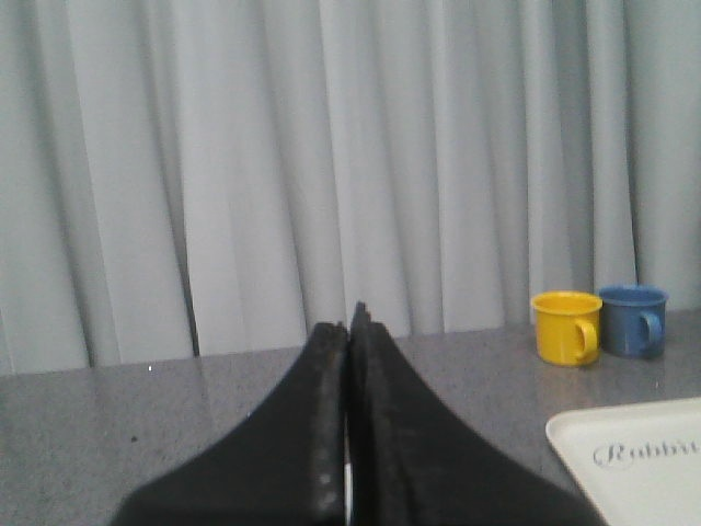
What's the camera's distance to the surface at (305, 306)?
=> Estimated at 75.3 cm.
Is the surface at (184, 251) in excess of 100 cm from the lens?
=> Nope.
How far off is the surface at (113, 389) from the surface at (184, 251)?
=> Around 19.5 cm.
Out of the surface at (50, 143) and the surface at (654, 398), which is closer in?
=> I'd say the surface at (654, 398).
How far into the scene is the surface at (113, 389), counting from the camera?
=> Estimated at 67.2 cm.
